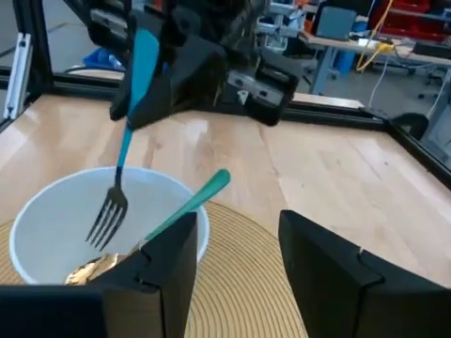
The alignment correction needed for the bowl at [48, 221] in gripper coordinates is 15.0 centimetres to the left and 7.8 centimetres down.
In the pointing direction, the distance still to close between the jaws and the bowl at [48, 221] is 13.6 centimetres.
